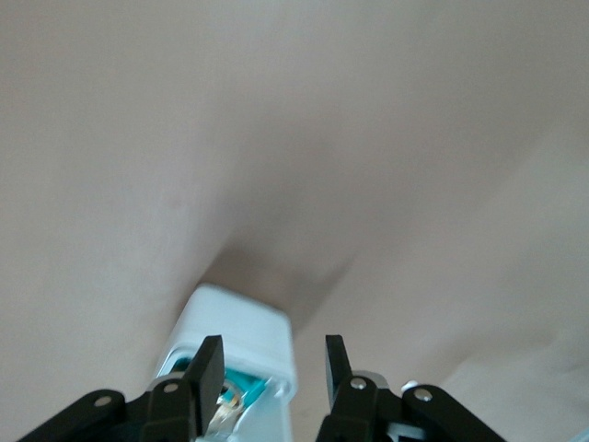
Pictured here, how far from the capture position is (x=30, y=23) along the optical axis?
0.33m

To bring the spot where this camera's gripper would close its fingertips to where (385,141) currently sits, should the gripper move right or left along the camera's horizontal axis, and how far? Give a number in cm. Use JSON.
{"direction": "right", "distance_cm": 11.0}

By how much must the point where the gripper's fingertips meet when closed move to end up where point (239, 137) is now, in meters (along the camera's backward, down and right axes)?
(-0.226, -0.152, -0.052)

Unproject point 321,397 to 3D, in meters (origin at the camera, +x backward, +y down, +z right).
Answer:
(-0.596, 0.294, 0.042)

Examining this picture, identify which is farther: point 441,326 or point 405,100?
point 441,326

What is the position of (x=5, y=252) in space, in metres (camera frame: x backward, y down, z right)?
(-0.431, 0.037, -0.356)

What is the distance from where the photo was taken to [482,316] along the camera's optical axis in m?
0.53

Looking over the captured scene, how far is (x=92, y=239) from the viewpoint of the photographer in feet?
1.42

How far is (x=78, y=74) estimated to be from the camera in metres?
0.35

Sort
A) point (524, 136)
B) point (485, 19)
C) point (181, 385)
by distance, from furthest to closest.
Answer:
point (524, 136)
point (485, 19)
point (181, 385)

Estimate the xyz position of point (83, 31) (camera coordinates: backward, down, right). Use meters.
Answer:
(-0.335, -0.181, -0.203)

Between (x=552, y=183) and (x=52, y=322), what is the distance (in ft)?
2.23

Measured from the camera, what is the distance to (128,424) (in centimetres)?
10.4

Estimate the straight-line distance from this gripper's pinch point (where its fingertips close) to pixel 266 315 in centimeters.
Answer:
33.5

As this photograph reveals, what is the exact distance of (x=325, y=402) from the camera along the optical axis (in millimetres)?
602

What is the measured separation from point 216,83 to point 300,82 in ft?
0.28

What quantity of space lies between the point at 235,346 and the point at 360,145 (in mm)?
271

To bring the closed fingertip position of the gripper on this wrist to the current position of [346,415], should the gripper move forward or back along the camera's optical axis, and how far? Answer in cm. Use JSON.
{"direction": "back", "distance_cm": 6.9}

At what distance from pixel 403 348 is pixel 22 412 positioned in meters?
0.61

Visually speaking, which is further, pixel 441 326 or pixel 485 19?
pixel 441 326

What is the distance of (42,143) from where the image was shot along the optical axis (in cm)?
38.0

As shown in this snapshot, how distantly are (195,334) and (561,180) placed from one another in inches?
18.68

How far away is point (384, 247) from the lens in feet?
1.52

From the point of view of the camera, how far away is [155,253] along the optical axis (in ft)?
1.47

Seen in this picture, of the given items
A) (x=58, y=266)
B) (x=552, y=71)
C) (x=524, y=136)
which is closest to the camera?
(x=552, y=71)

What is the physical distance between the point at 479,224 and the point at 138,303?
46.5 centimetres

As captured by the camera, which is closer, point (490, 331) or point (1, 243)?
point (1, 243)
